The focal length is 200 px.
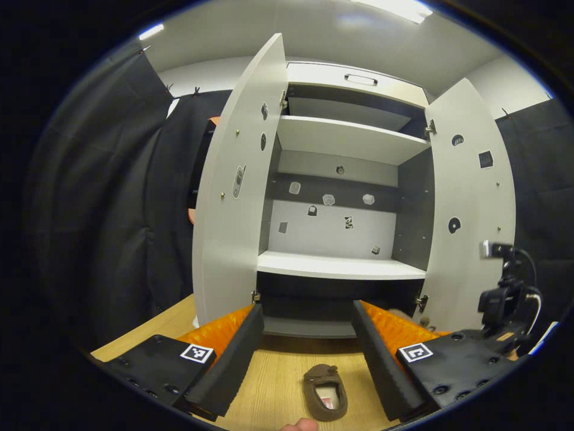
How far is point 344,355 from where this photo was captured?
0.41 m

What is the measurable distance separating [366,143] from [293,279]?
0.61 meters

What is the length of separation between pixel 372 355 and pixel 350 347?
0.57m

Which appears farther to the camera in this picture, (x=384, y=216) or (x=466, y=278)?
(x=384, y=216)

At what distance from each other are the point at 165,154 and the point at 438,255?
4.092 ft

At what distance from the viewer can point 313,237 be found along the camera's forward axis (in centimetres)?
75.1

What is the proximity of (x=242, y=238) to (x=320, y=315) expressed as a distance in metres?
0.39

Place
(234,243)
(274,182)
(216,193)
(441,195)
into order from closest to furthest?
(216,193)
(234,243)
(441,195)
(274,182)

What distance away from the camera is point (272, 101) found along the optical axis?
383 mm

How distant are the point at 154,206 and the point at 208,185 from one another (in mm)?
855

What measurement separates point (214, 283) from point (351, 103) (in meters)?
0.74

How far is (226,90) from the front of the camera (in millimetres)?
904

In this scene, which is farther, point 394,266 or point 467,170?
point 394,266

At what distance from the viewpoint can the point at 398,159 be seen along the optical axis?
63.7 centimetres

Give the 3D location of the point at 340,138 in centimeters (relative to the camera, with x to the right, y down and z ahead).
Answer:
(17.5, -29.8, 58.3)

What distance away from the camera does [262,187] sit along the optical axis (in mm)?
449

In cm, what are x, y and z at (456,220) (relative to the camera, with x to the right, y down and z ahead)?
(39.7, 1.1, 32.1)

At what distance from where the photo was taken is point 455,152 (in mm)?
321

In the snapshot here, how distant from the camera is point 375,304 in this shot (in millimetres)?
572

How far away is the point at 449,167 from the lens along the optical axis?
35.3 centimetres

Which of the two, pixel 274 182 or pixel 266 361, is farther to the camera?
pixel 274 182

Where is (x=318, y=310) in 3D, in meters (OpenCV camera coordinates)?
(0.096, 0.349, 0.541)

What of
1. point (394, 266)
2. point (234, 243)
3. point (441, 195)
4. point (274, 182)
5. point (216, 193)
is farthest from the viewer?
point (274, 182)
